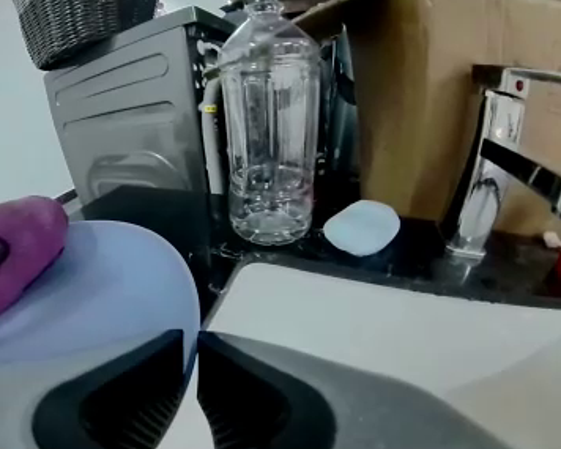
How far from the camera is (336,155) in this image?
1252mm

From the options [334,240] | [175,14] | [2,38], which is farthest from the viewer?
[2,38]

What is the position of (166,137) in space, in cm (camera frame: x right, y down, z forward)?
(-22.4, -18.1, 43.1)

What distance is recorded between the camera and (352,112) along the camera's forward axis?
1133mm

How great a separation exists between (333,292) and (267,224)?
8.4 cm

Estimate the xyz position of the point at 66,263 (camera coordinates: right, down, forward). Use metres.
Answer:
(-0.177, 0.037, 0.148)

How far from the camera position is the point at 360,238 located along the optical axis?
0.753 feet

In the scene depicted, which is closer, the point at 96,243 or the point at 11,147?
the point at 96,243

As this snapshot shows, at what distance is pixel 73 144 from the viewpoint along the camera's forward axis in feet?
1.567

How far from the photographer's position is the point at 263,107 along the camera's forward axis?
175 millimetres

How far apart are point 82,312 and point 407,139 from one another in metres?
0.371

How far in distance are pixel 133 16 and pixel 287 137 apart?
0.510m

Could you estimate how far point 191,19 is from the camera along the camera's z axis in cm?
31.0

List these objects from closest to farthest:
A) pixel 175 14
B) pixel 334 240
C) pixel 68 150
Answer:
pixel 334 240 → pixel 175 14 → pixel 68 150

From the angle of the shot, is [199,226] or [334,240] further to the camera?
[199,226]

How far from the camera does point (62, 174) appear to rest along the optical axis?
136.2 cm

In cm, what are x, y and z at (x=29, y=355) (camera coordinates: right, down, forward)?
(-17.3, 10.5, 9.9)

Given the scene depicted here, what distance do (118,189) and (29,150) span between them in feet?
5.561

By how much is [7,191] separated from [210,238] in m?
1.878

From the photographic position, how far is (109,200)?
0.309m

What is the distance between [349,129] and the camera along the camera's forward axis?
118.1 cm

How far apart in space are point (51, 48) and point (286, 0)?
1.984 metres

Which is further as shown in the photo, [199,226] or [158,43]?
[158,43]
